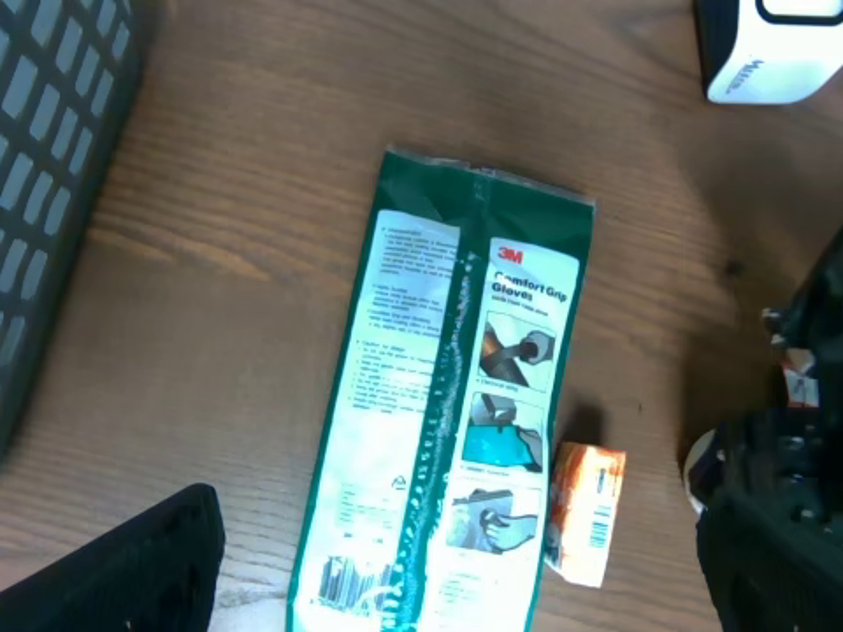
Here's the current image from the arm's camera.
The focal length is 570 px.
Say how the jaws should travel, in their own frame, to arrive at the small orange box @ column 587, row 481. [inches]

right: 2.9 inches, then down: 6.0 inches, then forward: 7.0 inches

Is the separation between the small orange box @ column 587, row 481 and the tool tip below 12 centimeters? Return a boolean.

false

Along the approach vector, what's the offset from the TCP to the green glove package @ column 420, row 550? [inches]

6.0 inches

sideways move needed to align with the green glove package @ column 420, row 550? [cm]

left: 2.0 centimeters

